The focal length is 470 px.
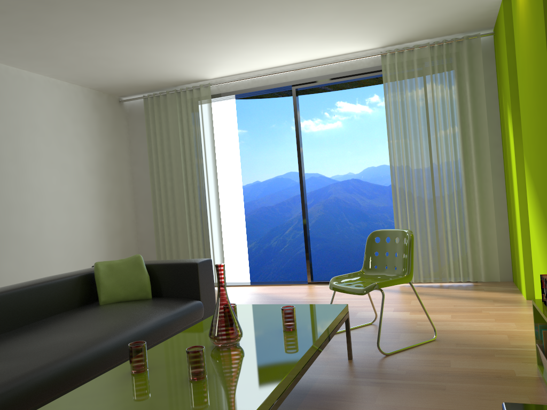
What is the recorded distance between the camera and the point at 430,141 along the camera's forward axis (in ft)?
16.7

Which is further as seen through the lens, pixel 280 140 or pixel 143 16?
pixel 280 140

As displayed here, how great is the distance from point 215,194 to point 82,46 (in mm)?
2313

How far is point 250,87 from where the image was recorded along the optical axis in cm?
592

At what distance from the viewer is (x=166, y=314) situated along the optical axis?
3157 millimetres

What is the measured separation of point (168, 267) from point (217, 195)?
2.37 m

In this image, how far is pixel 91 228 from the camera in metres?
5.76

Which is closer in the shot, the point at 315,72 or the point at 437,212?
the point at 437,212

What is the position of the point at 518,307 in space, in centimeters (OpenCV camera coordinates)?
(202, 85, 390)

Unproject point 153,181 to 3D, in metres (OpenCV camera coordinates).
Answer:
(-1.61, -0.32, 6.34)

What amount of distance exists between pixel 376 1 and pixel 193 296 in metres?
2.84

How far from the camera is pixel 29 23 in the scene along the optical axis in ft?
12.6

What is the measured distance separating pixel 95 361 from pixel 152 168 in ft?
13.6

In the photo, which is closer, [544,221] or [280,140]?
[544,221]

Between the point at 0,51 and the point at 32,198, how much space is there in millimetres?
1471

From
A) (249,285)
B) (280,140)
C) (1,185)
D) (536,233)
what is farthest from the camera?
(280,140)

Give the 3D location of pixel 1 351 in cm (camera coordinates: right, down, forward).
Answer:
(-140, 76, 244)

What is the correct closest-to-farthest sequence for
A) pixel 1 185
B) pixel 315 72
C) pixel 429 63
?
pixel 1 185
pixel 429 63
pixel 315 72

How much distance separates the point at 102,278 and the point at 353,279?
1870mm

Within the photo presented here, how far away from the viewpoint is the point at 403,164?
5210mm

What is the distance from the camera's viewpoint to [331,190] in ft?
38.8

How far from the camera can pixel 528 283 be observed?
162 inches

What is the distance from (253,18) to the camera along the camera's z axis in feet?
13.5
